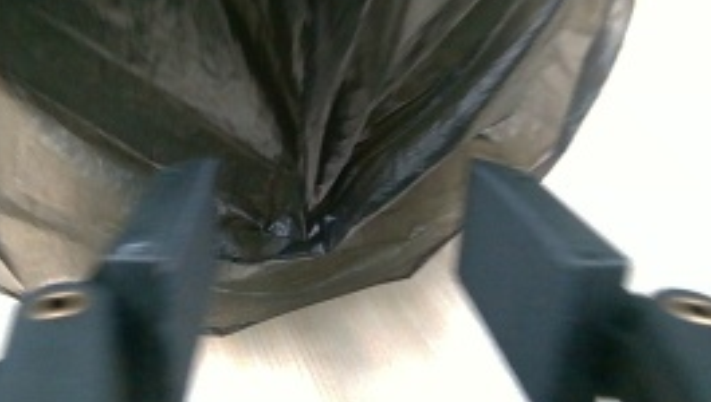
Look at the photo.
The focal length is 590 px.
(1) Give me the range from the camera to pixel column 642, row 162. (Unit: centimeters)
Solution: 26.6 cm or so.
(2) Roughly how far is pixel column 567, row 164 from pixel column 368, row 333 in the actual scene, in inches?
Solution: Close to 4.6 in.
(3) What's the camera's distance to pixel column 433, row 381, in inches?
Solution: 8.3 in from the camera.
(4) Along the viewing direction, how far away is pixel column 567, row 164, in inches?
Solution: Roughly 10.4 in.
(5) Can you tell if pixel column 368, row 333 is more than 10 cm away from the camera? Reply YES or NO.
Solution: YES
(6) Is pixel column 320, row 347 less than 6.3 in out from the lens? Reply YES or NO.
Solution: NO
